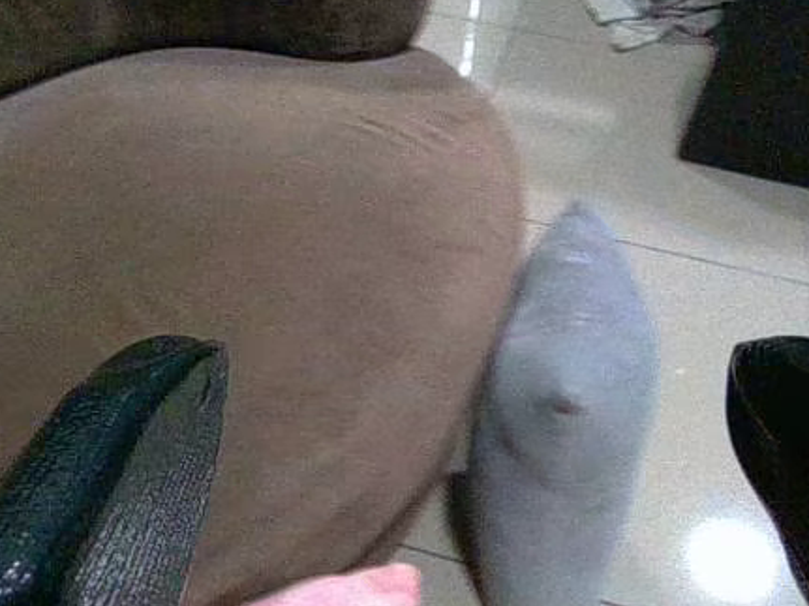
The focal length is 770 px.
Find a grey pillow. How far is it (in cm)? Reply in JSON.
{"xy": [562, 421], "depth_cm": 53.0}
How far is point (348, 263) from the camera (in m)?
0.568
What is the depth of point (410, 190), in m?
0.630
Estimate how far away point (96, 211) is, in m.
0.590
